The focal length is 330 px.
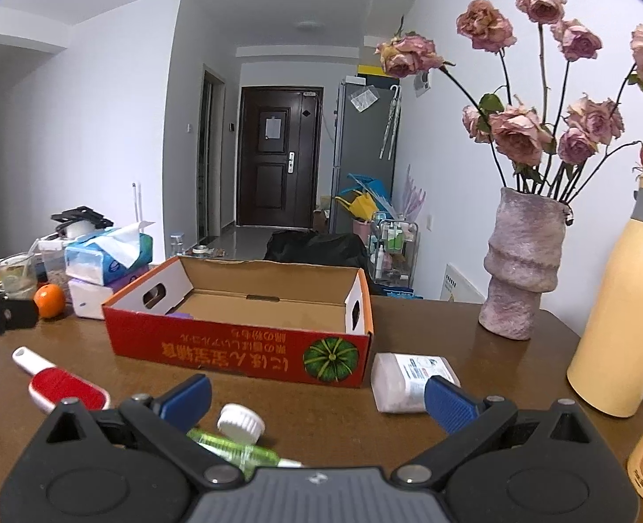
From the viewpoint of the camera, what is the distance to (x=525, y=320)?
1.506 feet

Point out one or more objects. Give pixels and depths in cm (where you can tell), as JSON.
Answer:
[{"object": "white packet", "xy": [411, 381], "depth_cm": 29.4}, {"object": "white cap", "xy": [241, 436], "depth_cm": 23.5}, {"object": "open red cardboard box", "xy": [239, 346], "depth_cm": 33.4}, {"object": "red-and-white lint brush", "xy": [61, 386], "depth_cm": 24.1}, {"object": "yellow flask", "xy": [622, 317]}]

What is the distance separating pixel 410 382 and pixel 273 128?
4641 millimetres

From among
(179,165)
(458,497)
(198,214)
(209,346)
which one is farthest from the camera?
(198,214)

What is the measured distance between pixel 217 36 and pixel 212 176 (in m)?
1.78

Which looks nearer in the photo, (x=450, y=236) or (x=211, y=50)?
(x=450, y=236)

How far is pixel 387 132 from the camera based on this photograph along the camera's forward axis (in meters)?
2.81

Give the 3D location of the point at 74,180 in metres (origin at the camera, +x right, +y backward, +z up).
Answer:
(-2.332, -2.415, 0.855)

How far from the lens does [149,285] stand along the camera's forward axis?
1.460ft

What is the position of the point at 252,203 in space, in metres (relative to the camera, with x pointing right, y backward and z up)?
(-0.997, -4.690, 0.865)

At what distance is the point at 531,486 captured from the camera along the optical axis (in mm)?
41

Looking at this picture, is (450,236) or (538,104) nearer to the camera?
(538,104)

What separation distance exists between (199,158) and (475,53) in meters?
3.06

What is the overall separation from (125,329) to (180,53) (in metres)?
3.00

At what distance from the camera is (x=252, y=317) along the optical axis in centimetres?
49.4

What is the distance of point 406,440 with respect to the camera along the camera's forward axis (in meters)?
0.27

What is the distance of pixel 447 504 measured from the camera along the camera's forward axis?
42mm

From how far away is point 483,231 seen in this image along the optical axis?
45.20 inches
